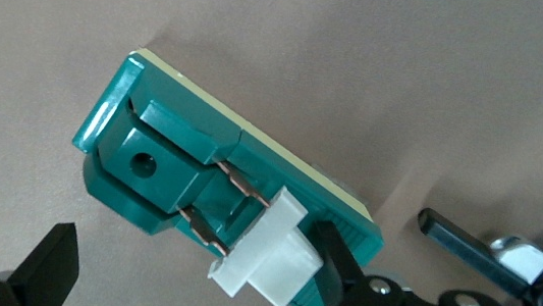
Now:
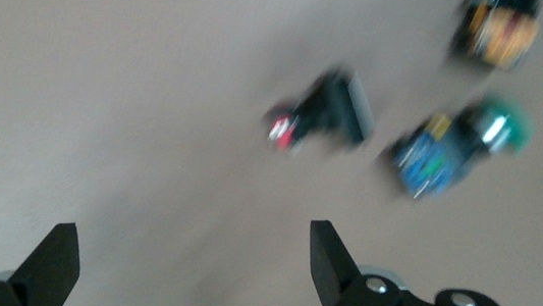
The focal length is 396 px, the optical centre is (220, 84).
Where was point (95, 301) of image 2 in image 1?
out of view
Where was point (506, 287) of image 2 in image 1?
out of view
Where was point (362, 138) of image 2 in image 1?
out of view
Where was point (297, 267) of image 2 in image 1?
out of view
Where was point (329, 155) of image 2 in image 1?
out of view
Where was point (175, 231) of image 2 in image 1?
out of view
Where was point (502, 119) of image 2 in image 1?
out of view
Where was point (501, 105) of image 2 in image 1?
out of view
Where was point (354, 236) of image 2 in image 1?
out of view
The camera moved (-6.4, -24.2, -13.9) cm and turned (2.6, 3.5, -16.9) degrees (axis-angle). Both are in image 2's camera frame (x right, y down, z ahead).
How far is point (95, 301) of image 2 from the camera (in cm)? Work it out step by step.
Match in image 1: out of view, so can't triangulate
Depth by eye ≈ 30.7 cm
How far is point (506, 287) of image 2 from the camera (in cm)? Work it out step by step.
Match in image 1: out of view, so can't triangulate
Depth by eye ≈ 29.0 cm
